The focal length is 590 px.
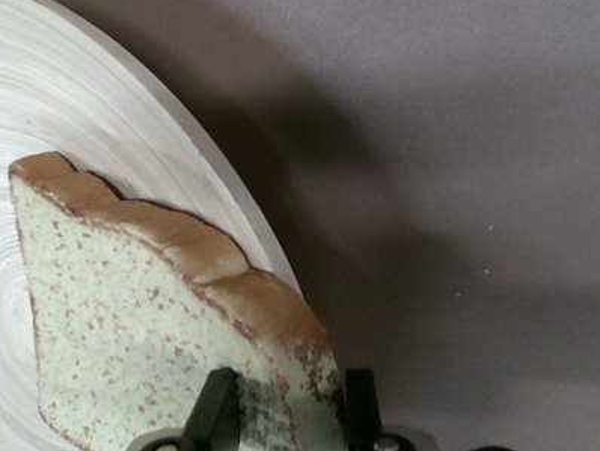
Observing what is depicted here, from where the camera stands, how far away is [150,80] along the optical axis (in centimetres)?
16.7

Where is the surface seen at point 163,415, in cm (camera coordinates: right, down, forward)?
(-4.3, 6.0, 19.0)

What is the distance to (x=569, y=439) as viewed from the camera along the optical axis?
185mm

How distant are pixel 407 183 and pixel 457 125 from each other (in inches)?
0.95

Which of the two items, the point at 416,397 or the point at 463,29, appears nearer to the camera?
the point at 463,29

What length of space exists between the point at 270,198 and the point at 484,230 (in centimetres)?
7.4

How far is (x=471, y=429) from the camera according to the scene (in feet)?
0.66

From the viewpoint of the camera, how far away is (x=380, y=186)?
18.8cm

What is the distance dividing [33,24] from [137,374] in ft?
0.38

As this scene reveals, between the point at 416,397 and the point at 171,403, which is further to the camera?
the point at 416,397

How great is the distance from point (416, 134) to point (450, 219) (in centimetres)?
2.8

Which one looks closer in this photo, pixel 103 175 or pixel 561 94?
pixel 561 94

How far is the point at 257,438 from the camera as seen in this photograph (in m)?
0.16

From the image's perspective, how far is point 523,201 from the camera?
170 mm

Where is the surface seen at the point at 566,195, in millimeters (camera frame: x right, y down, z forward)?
(77, -9, 164)

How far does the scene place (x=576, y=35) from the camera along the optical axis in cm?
15.0

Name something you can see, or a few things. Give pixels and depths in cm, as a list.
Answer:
- slice (154,340): 18.2 cm

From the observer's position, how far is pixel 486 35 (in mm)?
160
